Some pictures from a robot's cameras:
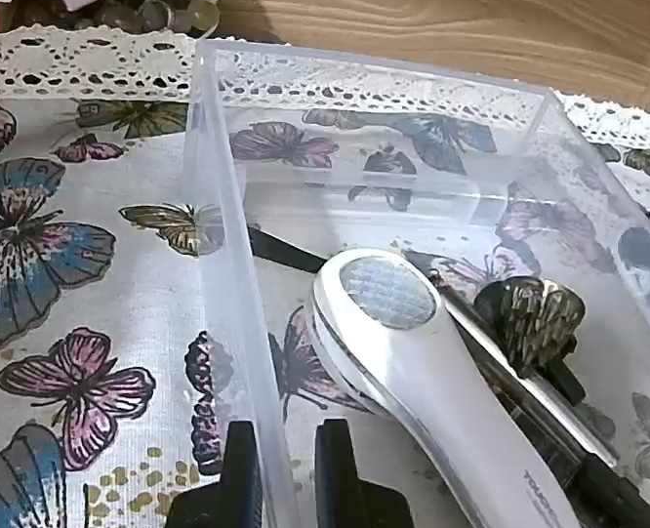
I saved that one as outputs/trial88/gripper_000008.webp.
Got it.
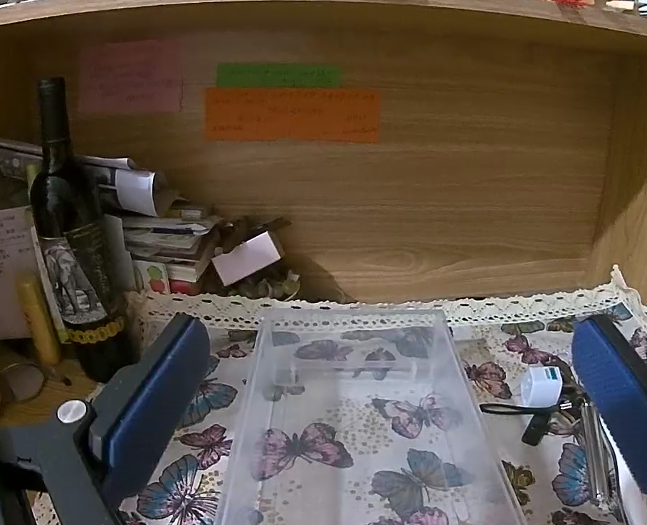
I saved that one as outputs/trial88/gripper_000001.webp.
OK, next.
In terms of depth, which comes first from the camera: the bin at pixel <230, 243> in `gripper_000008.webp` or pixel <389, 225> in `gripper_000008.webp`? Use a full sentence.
Comparing the bin at pixel <230, 243> in `gripper_000008.webp` with pixel <389, 225> in `gripper_000008.webp`, the nearer to the camera is the bin at pixel <230, 243> in `gripper_000008.webp`.

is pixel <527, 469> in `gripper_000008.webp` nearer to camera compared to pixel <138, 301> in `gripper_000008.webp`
Yes.

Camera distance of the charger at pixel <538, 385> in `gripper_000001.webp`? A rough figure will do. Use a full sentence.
The charger at pixel <538, 385> in `gripper_000001.webp` has a depth from the camera of 0.34 m.

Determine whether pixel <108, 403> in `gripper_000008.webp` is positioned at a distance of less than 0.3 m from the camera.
Yes.

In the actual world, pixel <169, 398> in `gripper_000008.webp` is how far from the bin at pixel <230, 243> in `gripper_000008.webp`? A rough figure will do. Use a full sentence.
The distance separating pixel <169, 398> in `gripper_000008.webp` and the bin at pixel <230, 243> in `gripper_000008.webp` is roughly 0.07 m.

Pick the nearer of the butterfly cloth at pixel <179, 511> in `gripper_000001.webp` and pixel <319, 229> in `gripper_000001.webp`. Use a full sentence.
Of the butterfly cloth at pixel <179, 511> in `gripper_000001.webp` and pixel <319, 229> in `gripper_000001.webp`, the camera is closer to the butterfly cloth at pixel <179, 511> in `gripper_000001.webp`.

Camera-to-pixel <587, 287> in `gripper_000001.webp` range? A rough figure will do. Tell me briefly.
Measured from the camera, pixel <587, 287> in `gripper_000001.webp` is 0.55 m away.

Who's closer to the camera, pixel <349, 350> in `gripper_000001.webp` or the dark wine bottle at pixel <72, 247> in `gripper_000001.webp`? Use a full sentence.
Between pixel <349, 350> in `gripper_000001.webp` and the dark wine bottle at pixel <72, 247> in `gripper_000001.webp`, the one more in the foreground is the dark wine bottle at pixel <72, 247> in `gripper_000001.webp`.

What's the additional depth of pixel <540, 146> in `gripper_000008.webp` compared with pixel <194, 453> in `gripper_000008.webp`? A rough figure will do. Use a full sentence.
The depth gap between pixel <194, 453> in `gripper_000008.webp` and the farther pixel <540, 146> in `gripper_000008.webp` is 0.08 m.

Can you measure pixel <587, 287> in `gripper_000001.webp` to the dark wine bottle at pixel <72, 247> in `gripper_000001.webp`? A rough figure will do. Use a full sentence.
Pixel <587, 287> in `gripper_000001.webp` and the dark wine bottle at pixel <72, 247> in `gripper_000001.webp` are 0.64 m apart.

